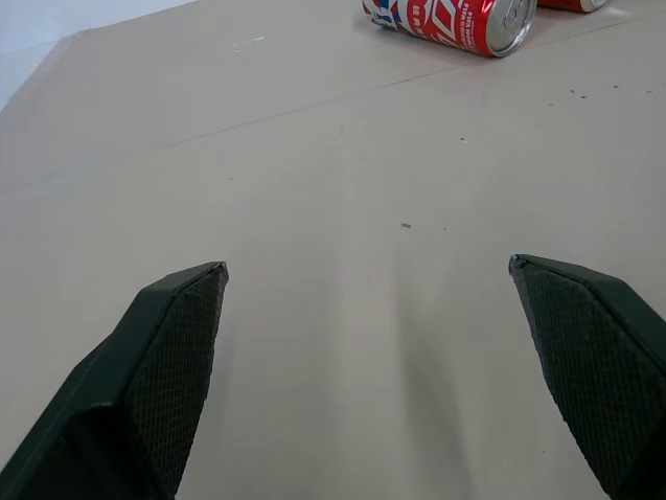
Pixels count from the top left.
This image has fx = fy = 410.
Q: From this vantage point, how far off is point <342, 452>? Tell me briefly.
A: Along the camera's viewing axis, point <342, 452> is 13.3 cm out.
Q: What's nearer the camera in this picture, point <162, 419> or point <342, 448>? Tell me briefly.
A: The nearer to the camera, of point <162, 419> and point <342, 448>, is point <162, 419>.
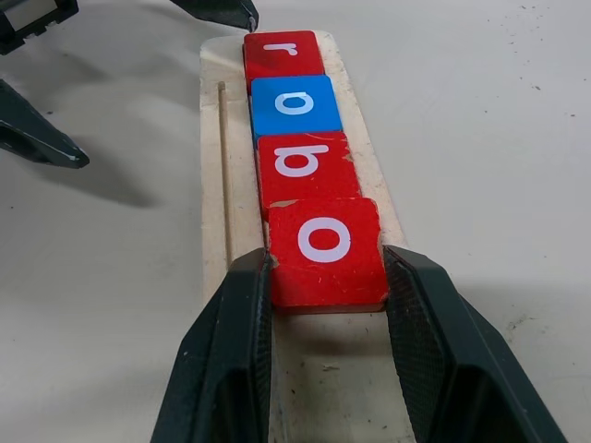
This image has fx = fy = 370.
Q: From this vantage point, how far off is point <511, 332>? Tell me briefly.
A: Along the camera's viewing axis, point <511, 332> is 9.6 cm out.
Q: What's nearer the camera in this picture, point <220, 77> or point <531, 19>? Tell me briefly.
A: The nearer to the camera, of point <220, 77> and point <531, 19>, is point <220, 77>.
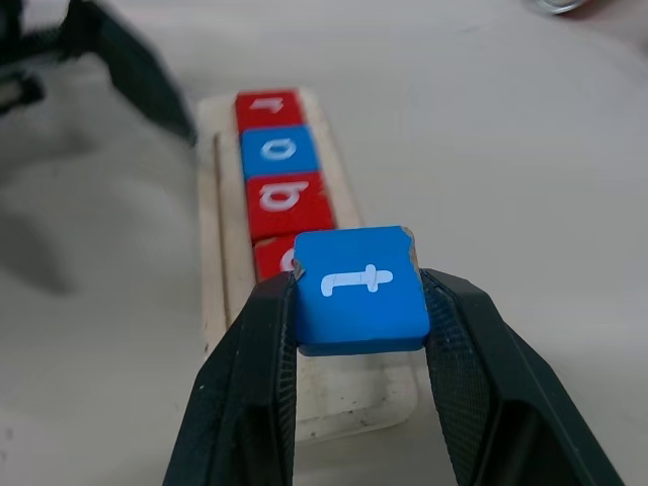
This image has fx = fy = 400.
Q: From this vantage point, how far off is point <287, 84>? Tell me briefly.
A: Along the camera's viewing axis, point <287, 84> is 21.8 cm out.
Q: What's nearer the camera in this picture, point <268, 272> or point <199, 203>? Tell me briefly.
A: The nearer to the camera, of point <268, 272> and point <199, 203>, is point <268, 272>.
